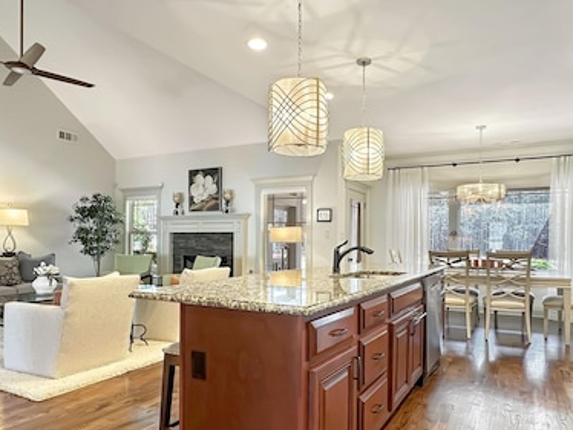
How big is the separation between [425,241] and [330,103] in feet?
9.70

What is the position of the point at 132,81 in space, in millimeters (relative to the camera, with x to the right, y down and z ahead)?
(-2297, -1987, 6736)

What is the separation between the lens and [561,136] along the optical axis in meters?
5.81

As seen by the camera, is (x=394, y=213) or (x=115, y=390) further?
(x=394, y=213)

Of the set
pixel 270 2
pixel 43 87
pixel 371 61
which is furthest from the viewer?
pixel 43 87

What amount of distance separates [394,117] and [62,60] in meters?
4.93

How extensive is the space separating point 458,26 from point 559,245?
13.8ft

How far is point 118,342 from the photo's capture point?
3740 mm

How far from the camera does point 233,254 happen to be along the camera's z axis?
726cm

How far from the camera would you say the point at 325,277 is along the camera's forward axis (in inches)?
109

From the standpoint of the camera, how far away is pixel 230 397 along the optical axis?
164cm

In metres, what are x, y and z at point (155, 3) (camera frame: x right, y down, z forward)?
(-0.93, -1.52, 3.26)

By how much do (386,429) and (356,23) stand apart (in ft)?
9.34

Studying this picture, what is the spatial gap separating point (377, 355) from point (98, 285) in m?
2.36

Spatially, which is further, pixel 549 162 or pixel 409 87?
pixel 549 162

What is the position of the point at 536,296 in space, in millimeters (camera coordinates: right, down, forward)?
(3751, 1221, 5969)

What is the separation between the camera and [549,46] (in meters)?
3.33

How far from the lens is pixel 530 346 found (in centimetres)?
433

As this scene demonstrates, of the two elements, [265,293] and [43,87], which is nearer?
[265,293]

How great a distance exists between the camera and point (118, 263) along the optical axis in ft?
26.5

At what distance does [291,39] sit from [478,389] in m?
3.17

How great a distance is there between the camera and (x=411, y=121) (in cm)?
534

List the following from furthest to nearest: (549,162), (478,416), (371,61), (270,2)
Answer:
1. (549,162)
2. (371,61)
3. (270,2)
4. (478,416)
